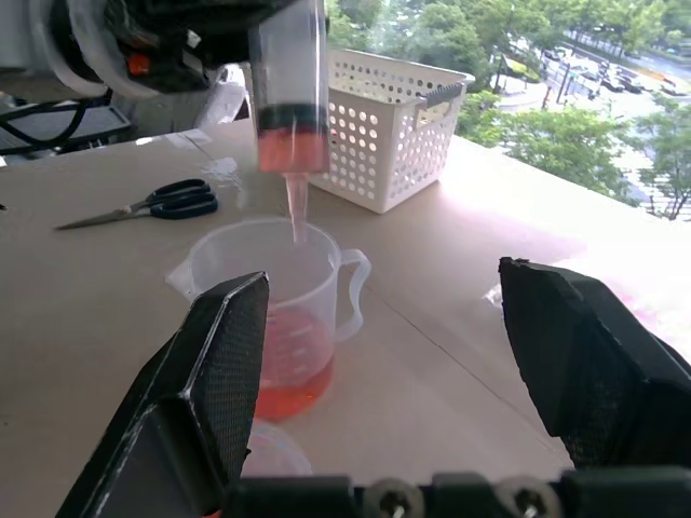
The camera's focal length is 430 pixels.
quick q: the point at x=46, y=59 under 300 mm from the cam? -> yep
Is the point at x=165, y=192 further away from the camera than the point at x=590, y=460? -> yep
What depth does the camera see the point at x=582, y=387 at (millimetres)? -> 68
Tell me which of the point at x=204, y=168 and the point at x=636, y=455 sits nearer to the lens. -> point at x=636, y=455
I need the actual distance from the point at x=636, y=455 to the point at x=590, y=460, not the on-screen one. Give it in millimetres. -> 8
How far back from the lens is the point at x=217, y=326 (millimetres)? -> 70
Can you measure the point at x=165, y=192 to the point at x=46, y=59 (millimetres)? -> 305
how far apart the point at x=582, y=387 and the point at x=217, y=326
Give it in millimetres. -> 60
